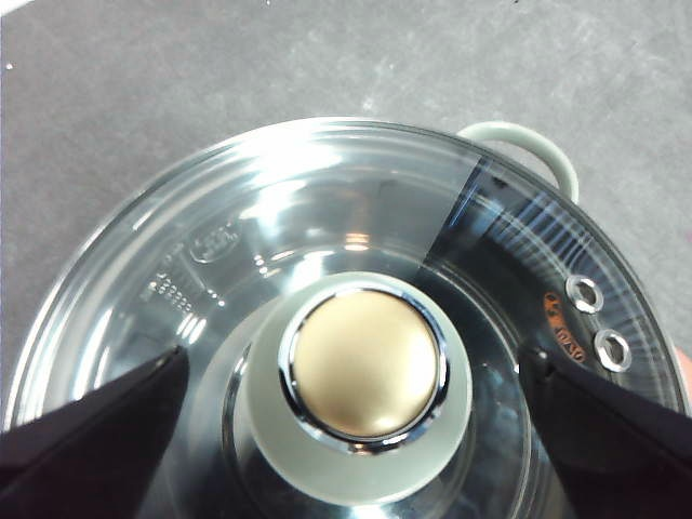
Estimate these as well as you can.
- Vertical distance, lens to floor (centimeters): 32.1
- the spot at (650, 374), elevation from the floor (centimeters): 13.1
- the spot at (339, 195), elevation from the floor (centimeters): 11.2
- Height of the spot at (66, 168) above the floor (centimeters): 0.0
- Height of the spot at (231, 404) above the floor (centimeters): 3.9
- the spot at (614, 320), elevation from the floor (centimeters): 12.9
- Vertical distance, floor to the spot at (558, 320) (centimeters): 11.0
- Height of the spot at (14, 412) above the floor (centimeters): 13.6
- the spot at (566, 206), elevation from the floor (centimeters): 13.6
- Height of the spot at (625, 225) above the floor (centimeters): 0.0
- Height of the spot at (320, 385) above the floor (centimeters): 19.2
